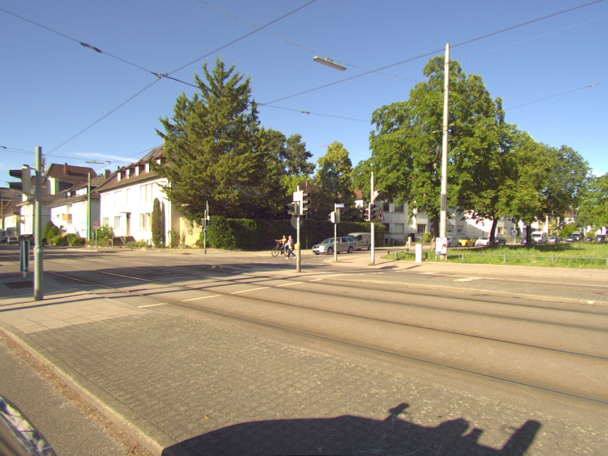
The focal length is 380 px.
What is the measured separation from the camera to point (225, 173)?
103 feet

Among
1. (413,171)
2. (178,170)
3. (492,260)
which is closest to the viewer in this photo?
(492,260)

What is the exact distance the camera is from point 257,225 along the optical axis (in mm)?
34951

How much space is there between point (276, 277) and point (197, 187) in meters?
21.6

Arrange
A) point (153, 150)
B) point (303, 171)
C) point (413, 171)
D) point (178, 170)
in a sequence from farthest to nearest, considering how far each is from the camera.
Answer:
point (303, 171) > point (153, 150) > point (178, 170) > point (413, 171)

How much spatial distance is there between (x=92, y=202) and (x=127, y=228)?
17040 millimetres

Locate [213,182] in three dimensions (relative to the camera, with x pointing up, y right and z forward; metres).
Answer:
(4.20, -8.59, 36.22)

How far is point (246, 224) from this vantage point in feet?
112

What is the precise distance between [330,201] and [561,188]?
23689mm

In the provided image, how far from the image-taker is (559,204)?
39.7m

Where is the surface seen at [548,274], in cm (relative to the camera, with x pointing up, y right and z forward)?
(-172, 941, 1433)

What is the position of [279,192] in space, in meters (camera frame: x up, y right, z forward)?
(3.42, -2.45, 38.07)

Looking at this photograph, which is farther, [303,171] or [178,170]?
[303,171]

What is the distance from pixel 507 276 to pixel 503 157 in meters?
14.0

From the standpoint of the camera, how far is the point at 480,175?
75.1 feet

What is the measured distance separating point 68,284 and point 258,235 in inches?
928

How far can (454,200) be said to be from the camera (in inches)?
873

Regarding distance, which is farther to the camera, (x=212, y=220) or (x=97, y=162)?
(x=97, y=162)

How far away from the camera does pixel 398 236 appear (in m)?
55.2

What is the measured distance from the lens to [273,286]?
10.7 m

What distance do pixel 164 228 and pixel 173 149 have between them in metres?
8.40

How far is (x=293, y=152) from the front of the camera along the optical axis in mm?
64490

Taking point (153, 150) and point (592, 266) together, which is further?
point (153, 150)
